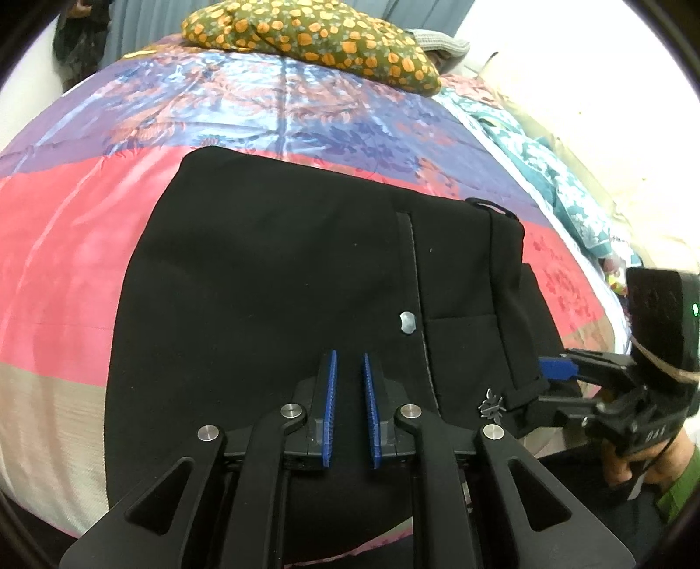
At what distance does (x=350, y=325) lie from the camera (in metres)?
0.134

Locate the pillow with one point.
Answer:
(314, 40)

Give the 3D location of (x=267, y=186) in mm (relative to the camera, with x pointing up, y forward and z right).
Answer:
(66, 161, -51)

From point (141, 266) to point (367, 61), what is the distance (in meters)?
0.912

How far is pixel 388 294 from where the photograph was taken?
14.6cm

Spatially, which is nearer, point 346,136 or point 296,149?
point 296,149

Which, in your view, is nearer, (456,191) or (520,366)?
(520,366)

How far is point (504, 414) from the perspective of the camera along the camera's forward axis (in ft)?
0.425

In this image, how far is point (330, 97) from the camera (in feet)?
1.482

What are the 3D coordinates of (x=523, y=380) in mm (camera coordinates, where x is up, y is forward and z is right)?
(-61, 142, 118)

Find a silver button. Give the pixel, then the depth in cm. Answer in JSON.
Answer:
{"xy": [408, 323], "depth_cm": 14.2}

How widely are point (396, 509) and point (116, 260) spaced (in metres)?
0.216

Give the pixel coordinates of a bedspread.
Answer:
[66, 227]

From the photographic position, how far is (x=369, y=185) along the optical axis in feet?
0.573

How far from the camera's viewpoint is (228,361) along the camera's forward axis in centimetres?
11.1

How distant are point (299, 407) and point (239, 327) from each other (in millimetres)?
60

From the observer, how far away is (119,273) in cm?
12.9

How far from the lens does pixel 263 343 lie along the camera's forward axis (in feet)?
0.393

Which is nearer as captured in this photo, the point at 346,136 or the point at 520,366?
the point at 520,366

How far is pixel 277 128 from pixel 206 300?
278mm
